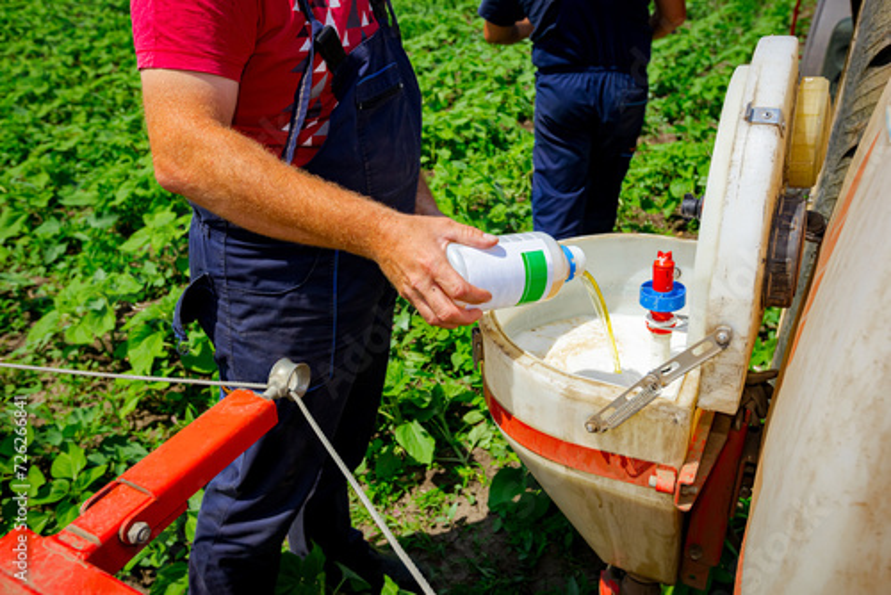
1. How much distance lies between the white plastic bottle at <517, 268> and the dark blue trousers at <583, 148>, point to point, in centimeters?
~171 cm
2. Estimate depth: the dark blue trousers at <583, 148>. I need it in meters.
The camera is 3.69 m from the dark blue trousers at <583, 148>.
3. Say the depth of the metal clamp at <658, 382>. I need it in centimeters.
Estimated at 188 cm.
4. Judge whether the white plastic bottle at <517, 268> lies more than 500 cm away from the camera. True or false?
False.
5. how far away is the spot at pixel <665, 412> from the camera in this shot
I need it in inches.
Looks like 75 in.
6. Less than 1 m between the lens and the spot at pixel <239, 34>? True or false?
False.
